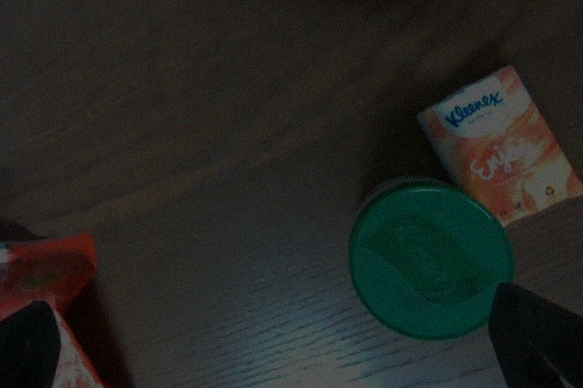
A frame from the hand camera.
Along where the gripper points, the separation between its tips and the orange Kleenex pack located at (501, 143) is 13.2 cm.
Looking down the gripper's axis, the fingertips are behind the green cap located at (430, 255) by 7.2 cm.
